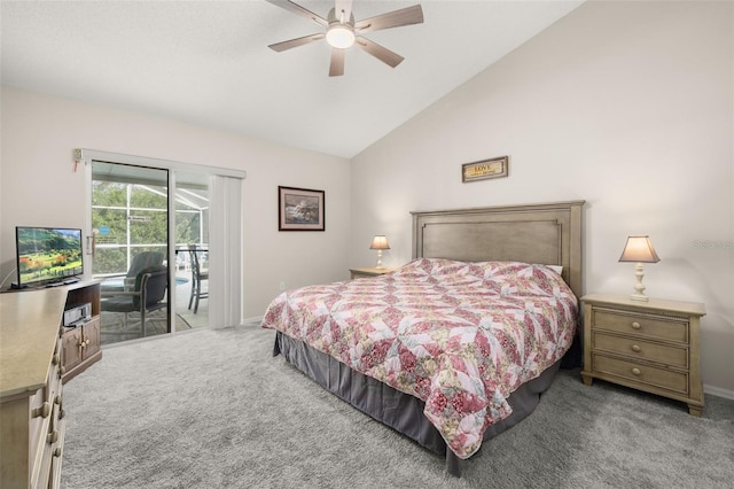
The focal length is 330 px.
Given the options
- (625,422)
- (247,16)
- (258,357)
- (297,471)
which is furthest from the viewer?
(258,357)

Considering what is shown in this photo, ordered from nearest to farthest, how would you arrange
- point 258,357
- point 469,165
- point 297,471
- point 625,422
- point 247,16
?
point 297,471 < point 625,422 < point 247,16 < point 258,357 < point 469,165

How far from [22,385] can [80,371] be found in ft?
8.99

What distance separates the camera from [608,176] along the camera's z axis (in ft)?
9.62

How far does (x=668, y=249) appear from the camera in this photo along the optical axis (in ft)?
8.64

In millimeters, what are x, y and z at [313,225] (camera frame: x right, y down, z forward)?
(-819, -290, 5039)

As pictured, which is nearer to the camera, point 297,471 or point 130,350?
point 297,471

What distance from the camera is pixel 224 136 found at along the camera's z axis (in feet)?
13.6

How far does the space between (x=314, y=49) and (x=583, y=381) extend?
367 cm

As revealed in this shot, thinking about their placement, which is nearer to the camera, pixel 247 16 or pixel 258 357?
pixel 247 16

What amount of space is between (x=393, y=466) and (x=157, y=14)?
3.39 m

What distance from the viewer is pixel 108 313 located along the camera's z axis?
12.1 feet

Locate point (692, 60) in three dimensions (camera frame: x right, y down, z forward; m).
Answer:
(2.51, -1.42, 2.54)

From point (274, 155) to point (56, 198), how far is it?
93.2 inches

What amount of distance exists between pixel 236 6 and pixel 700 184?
3753 millimetres

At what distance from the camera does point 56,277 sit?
2770 millimetres

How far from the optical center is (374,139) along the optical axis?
4980 millimetres

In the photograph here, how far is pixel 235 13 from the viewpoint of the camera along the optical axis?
8.25ft

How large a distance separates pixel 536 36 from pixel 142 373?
493 centimetres

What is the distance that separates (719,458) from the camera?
173 centimetres

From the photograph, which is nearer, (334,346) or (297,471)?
(297,471)

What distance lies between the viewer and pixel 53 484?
121 centimetres

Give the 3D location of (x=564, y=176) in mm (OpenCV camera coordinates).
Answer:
(1933, -667, 3207)
